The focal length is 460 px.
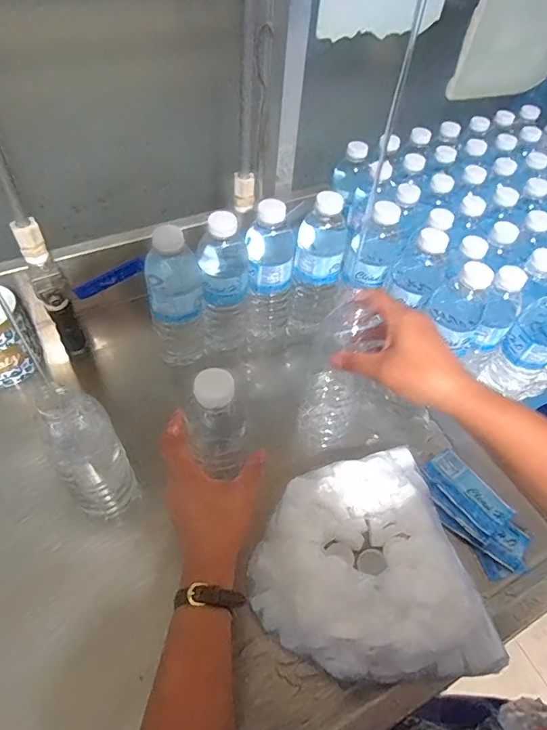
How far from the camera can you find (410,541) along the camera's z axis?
456mm

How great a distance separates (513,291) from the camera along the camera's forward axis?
529mm

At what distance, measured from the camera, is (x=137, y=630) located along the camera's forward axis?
0.433 meters

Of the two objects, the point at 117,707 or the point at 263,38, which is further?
the point at 263,38

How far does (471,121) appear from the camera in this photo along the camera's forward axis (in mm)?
754

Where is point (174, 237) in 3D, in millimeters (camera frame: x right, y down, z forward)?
(-102, -132, 470)

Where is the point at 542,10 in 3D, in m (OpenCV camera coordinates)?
(0.428, -0.564, 0.725)

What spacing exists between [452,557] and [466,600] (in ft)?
0.132

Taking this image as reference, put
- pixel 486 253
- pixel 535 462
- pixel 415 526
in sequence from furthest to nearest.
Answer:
pixel 486 253, pixel 415 526, pixel 535 462

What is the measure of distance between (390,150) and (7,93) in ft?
1.771

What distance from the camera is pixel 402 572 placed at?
17.05 inches

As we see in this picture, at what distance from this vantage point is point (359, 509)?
0.483 metres

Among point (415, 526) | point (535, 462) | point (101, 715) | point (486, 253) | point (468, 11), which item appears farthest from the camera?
point (468, 11)

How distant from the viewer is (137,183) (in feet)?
2.204

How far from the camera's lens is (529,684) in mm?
1145

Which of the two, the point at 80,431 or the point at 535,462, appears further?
the point at 80,431

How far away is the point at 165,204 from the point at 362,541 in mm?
547

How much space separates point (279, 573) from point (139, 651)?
0.485 ft

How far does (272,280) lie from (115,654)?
416 mm

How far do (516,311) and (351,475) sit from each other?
0.920 ft

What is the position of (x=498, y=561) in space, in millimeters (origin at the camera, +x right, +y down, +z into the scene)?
(238, 207, 481)

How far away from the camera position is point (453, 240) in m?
0.637

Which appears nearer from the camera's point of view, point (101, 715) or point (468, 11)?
point (101, 715)
